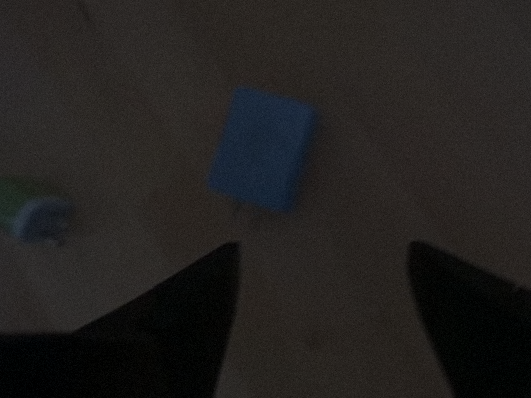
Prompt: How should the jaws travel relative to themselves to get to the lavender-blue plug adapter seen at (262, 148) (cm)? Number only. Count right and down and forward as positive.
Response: [-2.6, -1.6, 7.9]

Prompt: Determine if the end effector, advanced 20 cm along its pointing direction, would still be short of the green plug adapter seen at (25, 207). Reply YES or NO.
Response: NO

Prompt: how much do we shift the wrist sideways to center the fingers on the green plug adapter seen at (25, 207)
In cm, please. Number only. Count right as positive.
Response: -16.4

